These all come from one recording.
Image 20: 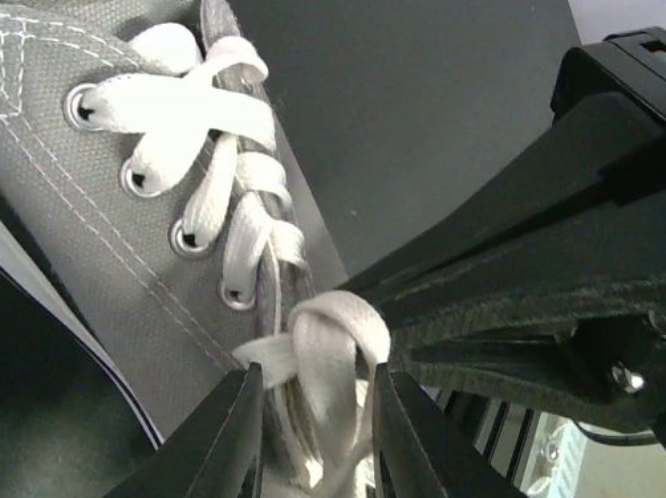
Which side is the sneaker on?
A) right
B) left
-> B
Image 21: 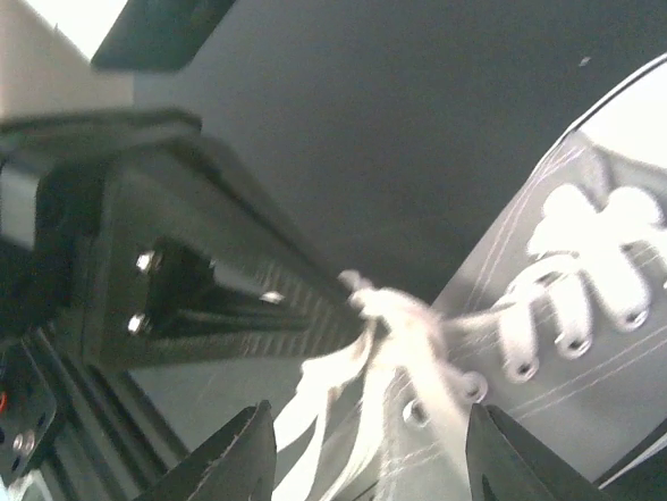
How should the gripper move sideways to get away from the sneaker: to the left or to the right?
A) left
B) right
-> A
